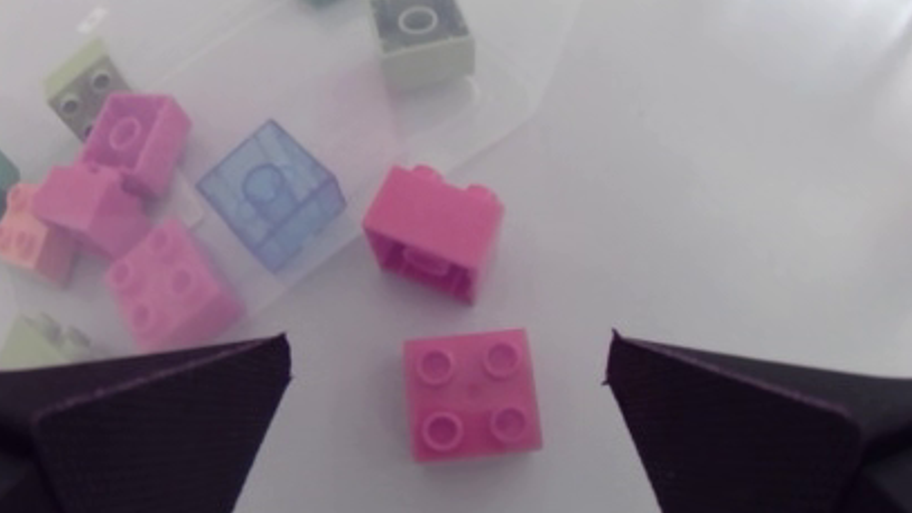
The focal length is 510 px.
- If the pink brick at <471, 368> tows the blue brick at <272, 191> behind it, which way is the pair heading in the image, right or left?
= right
- Looking from the bottom of the picture upward, is the pink brick at <471, 368> seen earlier than the blue brick at <272, 191>?
= yes
- If something is placed just right of the blue brick at <272, 191> in the picture, is it on the side of the blue brick at <272, 191> that faces the pink brick at <471, 368>?
= yes
